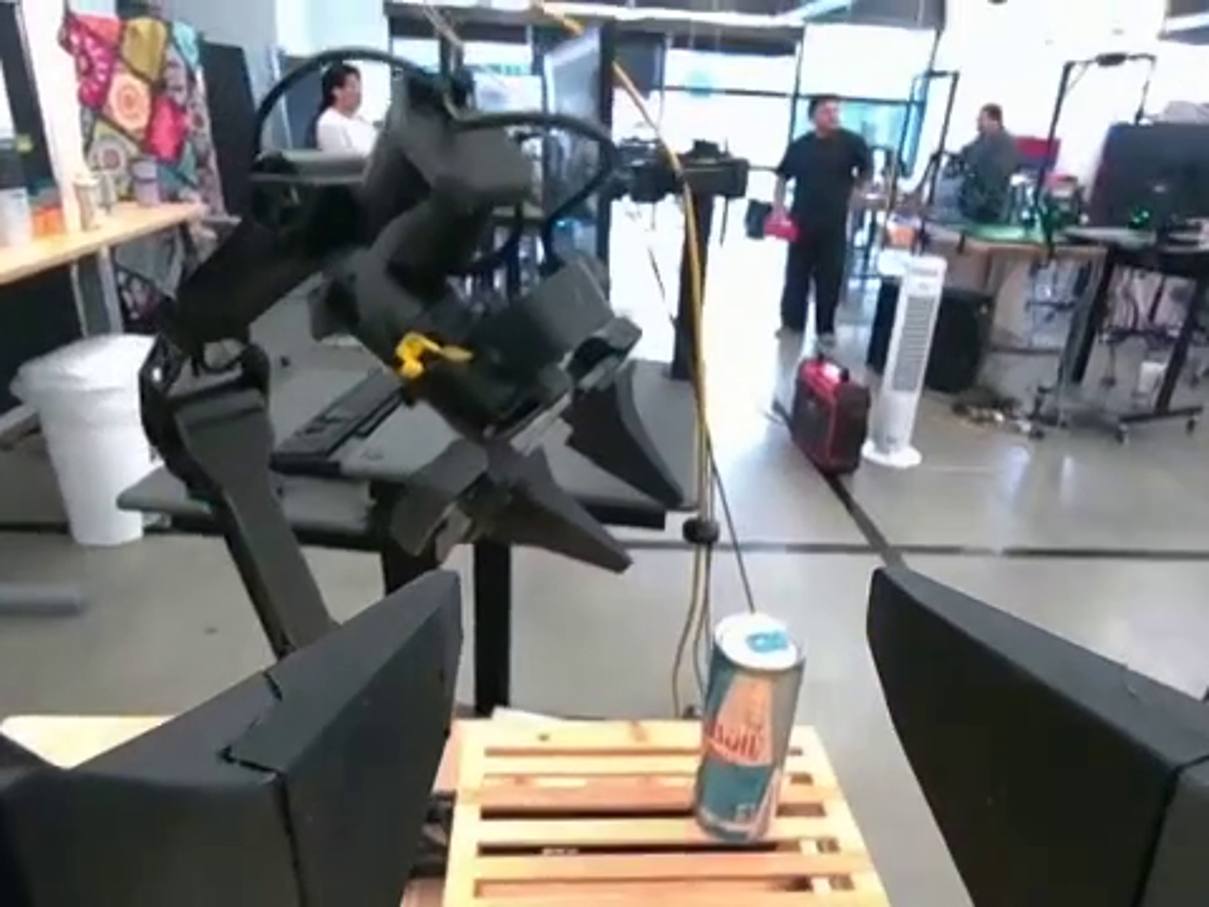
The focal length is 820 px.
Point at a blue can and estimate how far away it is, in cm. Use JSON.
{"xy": [759, 658], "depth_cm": 45.8}
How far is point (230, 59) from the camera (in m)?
4.634
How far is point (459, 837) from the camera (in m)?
0.493
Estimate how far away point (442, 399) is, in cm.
40.5
